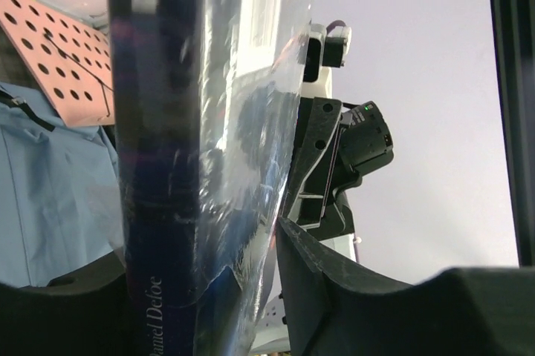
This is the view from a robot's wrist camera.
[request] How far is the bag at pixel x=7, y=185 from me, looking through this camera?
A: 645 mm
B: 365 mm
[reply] B
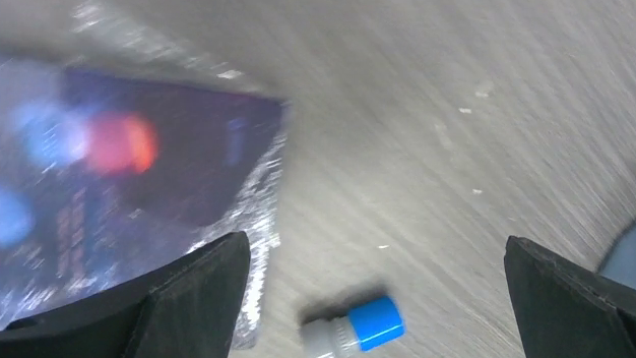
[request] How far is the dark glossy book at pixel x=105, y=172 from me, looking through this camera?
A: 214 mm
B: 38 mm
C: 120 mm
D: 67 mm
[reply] A
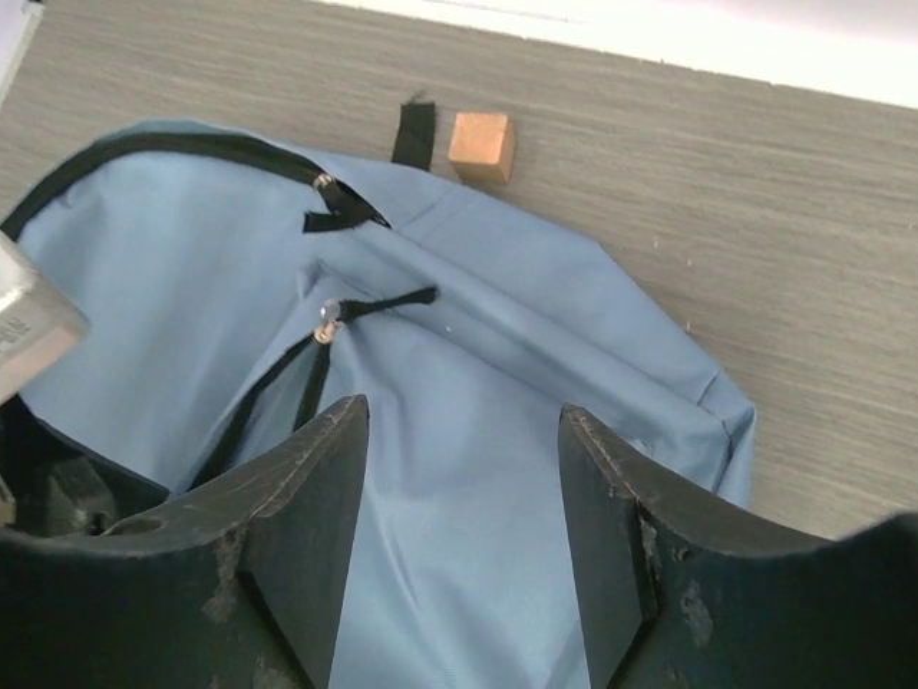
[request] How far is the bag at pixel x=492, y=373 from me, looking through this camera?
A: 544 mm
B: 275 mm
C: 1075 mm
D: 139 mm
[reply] B
